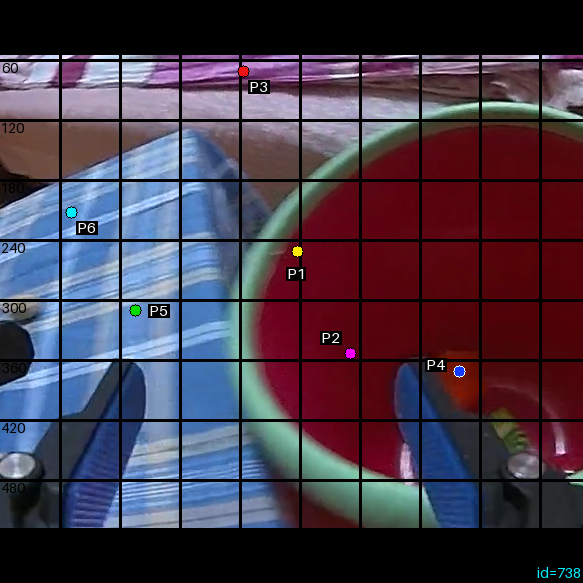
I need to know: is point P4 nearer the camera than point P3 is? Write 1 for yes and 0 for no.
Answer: 1
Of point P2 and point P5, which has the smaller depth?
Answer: point P5
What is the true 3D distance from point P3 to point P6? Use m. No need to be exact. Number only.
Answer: 0.41
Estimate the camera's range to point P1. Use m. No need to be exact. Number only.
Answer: 0.29
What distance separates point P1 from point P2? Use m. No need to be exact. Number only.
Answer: 0.10
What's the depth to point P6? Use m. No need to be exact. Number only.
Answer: 0.41
